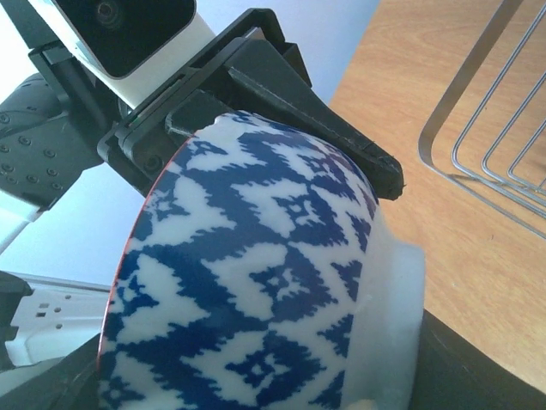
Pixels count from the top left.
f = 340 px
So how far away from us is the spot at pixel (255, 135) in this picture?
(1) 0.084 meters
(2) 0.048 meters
(1)
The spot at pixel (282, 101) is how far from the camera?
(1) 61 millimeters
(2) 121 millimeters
(2)
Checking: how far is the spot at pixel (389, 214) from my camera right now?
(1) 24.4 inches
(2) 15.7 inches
(2)
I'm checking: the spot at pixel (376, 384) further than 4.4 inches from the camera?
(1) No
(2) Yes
(1)
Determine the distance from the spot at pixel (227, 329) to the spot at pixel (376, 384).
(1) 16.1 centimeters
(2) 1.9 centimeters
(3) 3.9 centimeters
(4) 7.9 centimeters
(3)
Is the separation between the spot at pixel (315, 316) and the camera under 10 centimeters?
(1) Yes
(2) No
(1)
